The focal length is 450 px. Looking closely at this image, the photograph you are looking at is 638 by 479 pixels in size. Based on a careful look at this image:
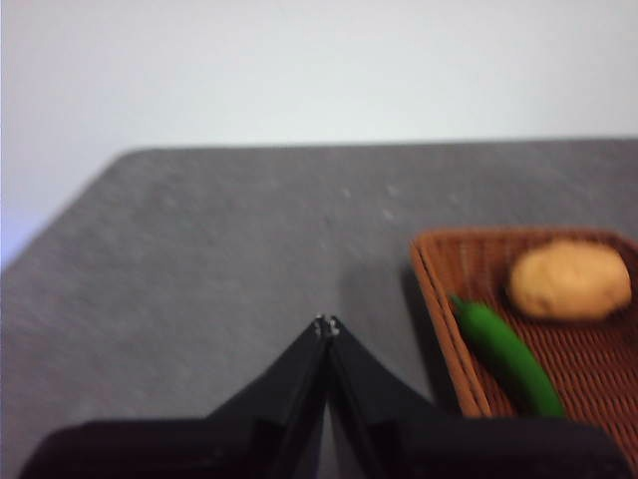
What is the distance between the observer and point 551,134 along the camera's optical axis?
80.7 cm

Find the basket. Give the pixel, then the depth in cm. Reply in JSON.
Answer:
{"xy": [439, 298], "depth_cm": 32.6}

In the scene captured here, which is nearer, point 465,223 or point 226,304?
point 226,304

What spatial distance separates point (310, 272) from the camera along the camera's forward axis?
1.512ft

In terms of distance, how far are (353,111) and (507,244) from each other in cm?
43.9

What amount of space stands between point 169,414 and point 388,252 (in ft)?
0.88

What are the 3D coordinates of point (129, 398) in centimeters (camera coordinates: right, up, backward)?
(-14.3, -11.5, -33.0)

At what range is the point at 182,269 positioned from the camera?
1.532 feet

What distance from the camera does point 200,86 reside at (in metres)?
0.73

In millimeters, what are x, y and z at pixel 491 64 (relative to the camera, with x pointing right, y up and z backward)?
(268, 285, -737)

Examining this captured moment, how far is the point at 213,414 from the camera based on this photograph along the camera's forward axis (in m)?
0.08

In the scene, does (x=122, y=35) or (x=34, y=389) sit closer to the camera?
(x=34, y=389)

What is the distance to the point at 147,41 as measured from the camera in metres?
0.70

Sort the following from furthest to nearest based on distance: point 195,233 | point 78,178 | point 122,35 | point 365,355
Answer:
point 78,178, point 122,35, point 195,233, point 365,355

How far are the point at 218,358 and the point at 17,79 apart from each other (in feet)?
2.10

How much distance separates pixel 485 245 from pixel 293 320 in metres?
0.18

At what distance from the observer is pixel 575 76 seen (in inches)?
29.65

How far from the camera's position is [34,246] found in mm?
506
